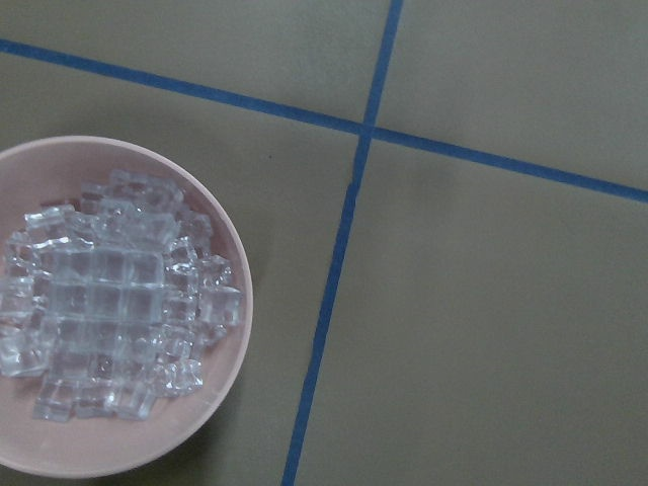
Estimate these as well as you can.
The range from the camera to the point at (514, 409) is 15.5 inches.
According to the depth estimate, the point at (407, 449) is 15.2 inches from the camera.
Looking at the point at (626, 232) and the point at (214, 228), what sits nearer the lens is the point at (214, 228).
